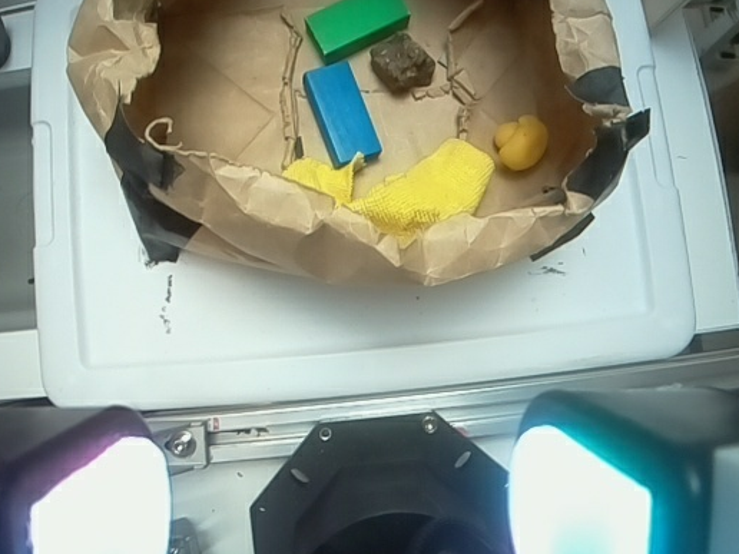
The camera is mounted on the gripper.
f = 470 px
**Question:** What depth would a depth sensor at the camera report for point (x=506, y=378), in centimetres?
**Answer:** 30.2 centimetres

**Question:** From the camera's point of view, is point (x=113, y=259) more than 20 centimetres away? Reply YES or NO.
**Answer:** YES

**Question:** what is distance between point (x=284, y=7) and point (x=287, y=53)
I need it in centimetres.
**Answer:** 3.3 centimetres

